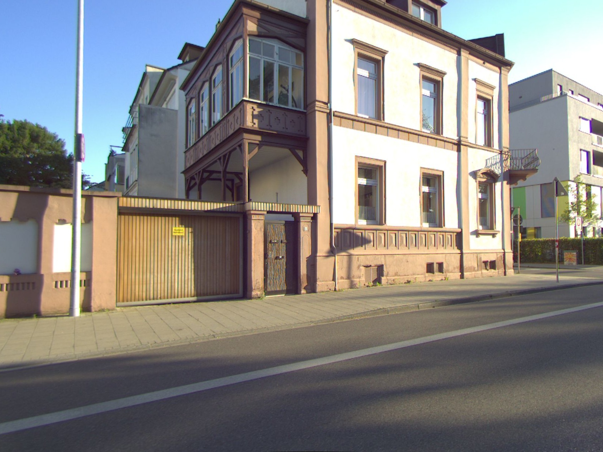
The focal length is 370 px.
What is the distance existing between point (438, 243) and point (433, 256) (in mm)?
632

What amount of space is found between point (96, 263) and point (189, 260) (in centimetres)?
219

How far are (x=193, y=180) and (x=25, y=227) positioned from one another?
7.49 metres

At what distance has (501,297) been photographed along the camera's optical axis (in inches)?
396

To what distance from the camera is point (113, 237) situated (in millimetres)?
8573

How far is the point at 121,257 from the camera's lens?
9.01m

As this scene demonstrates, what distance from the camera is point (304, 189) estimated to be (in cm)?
1196

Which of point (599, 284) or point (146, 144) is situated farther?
point (146, 144)

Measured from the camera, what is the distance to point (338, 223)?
465 inches

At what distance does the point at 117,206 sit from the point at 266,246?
3.90 metres

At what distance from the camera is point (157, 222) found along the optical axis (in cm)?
943

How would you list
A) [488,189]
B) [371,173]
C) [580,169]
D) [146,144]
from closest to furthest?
[371,173] < [488,189] < [146,144] < [580,169]

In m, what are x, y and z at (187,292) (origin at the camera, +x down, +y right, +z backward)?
(1.66, -2.95, -9.72)

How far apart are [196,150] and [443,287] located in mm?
10210

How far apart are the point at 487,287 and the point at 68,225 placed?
37.2 ft

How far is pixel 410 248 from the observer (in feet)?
44.2

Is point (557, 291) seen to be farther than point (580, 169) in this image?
No

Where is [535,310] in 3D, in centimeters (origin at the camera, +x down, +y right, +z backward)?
(178, 515, -800)

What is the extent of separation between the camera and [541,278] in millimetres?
13833

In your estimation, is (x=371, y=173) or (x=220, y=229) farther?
(x=371, y=173)

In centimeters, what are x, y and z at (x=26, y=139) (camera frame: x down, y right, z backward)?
(-892, -2959, -4094)

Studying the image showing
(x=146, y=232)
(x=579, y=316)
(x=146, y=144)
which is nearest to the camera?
(x=579, y=316)

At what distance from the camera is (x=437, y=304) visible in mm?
9195
